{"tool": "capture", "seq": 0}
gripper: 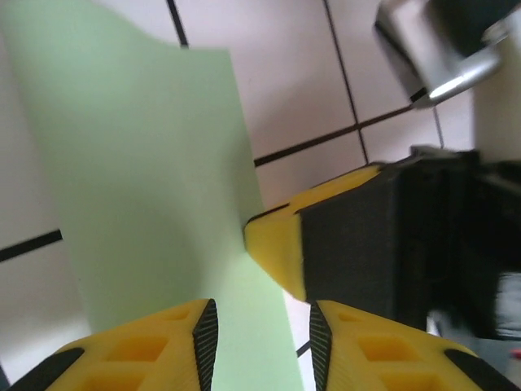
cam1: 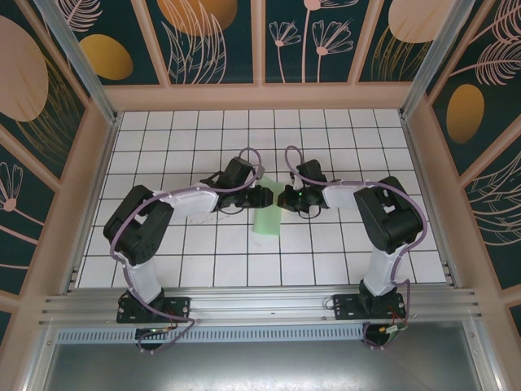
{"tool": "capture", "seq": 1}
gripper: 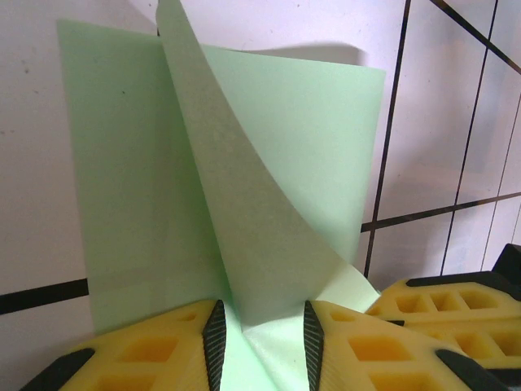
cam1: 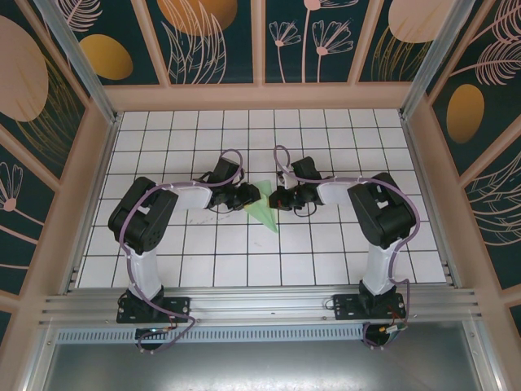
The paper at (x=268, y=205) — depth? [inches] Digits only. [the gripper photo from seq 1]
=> 3.7
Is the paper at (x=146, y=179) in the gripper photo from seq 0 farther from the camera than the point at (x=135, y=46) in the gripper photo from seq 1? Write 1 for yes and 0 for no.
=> 1
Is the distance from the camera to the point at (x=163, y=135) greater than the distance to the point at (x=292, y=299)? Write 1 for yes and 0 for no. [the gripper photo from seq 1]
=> 0
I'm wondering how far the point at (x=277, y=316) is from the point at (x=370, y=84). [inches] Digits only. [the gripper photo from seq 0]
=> 6.2
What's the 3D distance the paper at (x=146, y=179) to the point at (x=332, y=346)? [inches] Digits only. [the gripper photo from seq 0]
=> 3.6
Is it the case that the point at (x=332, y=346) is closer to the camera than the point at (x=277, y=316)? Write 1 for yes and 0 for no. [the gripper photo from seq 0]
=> 1
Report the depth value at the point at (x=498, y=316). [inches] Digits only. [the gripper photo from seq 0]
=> 3.3
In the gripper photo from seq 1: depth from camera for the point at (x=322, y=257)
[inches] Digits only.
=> 4.5
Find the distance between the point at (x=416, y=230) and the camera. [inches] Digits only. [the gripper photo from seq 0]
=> 4.4
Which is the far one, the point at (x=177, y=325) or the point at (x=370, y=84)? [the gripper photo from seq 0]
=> point at (x=370, y=84)
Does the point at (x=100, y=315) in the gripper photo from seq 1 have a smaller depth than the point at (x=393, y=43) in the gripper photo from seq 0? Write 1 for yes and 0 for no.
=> 1
